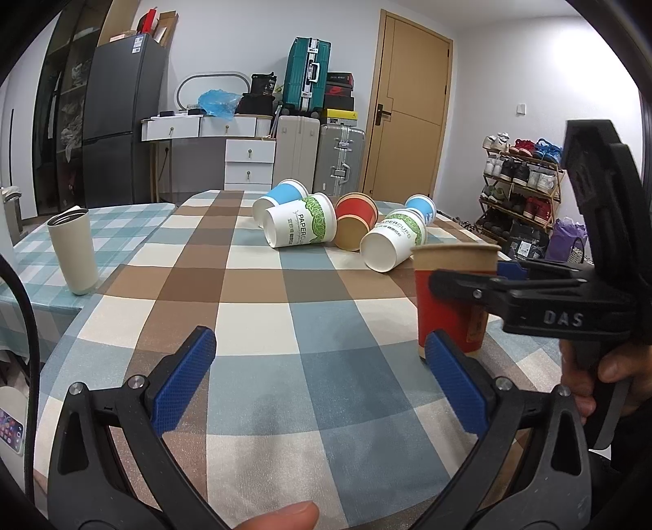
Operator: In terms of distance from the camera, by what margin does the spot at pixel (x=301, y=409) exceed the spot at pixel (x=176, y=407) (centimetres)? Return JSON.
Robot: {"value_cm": 8.5}
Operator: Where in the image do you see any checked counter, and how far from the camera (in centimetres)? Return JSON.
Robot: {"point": [285, 326], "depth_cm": 23.0}
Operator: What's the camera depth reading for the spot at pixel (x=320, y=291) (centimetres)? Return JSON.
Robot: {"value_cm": 28.9}
